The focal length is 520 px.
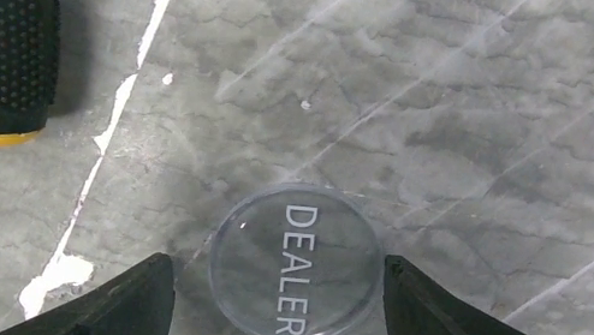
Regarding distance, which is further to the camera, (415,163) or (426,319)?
(415,163)

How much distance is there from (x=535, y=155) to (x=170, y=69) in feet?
0.329

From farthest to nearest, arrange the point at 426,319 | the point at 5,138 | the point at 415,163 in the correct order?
1. the point at 415,163
2. the point at 5,138
3. the point at 426,319

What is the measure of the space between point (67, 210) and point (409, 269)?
9.6cm

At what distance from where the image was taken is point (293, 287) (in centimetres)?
15.3

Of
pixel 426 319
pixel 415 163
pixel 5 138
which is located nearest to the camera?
pixel 426 319

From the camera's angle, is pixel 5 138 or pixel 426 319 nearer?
pixel 426 319

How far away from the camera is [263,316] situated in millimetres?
156

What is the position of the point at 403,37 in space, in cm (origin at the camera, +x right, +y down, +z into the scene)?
(2.7, -3.3, 13.4)

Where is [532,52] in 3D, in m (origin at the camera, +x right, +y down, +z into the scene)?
(0.060, -0.029, 0.134)

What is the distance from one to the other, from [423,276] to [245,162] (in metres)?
0.056

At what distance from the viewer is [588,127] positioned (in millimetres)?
140

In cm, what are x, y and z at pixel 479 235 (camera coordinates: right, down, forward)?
(5.2, 2.0, 14.8)

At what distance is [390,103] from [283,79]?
29 mm

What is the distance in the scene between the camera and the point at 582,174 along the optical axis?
143mm

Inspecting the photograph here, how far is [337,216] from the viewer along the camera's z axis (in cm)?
14.7

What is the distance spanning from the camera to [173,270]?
150mm

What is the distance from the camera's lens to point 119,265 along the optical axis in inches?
5.98

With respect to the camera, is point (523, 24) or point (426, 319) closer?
point (426, 319)

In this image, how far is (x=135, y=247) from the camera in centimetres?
15.0

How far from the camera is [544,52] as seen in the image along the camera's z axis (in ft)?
0.441

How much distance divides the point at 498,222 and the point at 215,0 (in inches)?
3.83

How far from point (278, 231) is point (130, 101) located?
0.053m
